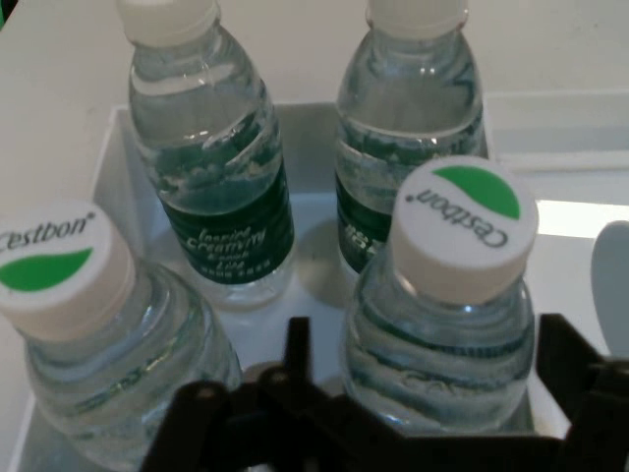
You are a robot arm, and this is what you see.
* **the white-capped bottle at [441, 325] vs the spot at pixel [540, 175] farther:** spot at pixel [540, 175]
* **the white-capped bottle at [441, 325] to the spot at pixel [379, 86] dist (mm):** 98
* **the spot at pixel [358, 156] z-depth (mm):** 234
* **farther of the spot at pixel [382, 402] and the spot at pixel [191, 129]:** spot at pixel [191, 129]
